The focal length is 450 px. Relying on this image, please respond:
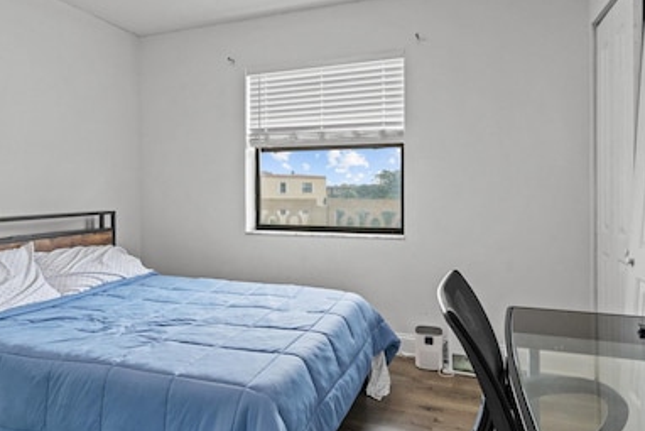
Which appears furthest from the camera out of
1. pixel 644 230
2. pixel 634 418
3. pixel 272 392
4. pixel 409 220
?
pixel 409 220

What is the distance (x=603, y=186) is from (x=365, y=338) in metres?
1.73

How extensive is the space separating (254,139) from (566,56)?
2378mm

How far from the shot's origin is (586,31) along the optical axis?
9.82 feet

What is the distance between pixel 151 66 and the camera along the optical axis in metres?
4.10

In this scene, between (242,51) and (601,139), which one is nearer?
(601,139)

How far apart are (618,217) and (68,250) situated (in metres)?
3.47

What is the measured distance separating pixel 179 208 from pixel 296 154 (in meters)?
1.20

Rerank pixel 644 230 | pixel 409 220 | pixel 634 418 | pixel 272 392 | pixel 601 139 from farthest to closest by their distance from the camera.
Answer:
1. pixel 409 220
2. pixel 601 139
3. pixel 644 230
4. pixel 272 392
5. pixel 634 418

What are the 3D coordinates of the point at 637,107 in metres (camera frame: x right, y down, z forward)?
(1.53, -0.53, 2.27)

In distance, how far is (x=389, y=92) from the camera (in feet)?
11.4

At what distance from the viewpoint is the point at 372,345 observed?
8.53ft

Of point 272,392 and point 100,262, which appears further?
point 100,262

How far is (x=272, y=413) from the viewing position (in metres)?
1.50

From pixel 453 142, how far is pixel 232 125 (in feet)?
6.07

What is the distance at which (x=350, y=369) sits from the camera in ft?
7.19

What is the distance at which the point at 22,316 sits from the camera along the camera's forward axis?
226 cm

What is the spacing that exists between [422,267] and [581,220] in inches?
42.8

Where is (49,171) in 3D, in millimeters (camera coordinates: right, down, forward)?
(-2057, -332, 3249)

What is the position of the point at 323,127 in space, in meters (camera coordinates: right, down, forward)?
(0.00, -0.72, 3.65)

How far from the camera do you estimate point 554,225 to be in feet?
10.3

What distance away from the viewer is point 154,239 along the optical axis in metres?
4.17
